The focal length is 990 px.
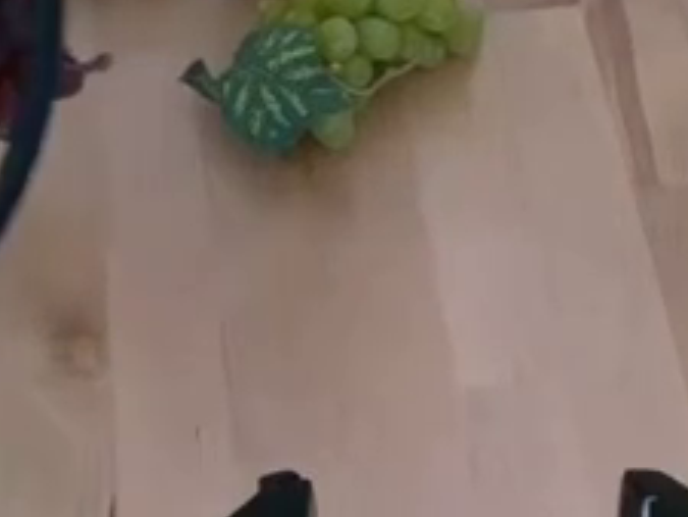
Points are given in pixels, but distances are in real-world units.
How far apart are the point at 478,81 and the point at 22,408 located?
0.838 feet

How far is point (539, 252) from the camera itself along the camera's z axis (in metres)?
0.436

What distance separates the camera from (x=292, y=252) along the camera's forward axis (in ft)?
1.439

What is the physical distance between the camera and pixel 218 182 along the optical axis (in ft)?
1.495

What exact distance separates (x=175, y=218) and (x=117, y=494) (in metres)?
0.126

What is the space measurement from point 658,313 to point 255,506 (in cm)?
35.7

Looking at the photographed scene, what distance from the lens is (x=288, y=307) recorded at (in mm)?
427

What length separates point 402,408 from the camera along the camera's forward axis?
40.4 cm

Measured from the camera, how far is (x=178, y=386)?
0.411 m

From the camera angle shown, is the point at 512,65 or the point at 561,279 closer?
the point at 561,279

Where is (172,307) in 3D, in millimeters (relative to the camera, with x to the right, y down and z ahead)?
(-74, 22, 428)

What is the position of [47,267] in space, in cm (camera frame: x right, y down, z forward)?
(-13.0, 0.5, 43.8)

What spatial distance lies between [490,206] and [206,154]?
0.433 feet

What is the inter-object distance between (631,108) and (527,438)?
0.563ft

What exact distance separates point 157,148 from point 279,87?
0.246 ft

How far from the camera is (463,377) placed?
410 millimetres

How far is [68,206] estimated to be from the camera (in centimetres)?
45.1

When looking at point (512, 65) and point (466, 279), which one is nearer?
point (466, 279)

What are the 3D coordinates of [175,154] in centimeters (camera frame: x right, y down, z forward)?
(-7.7, -4.7, 46.3)

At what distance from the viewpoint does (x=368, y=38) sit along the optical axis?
1.437 feet
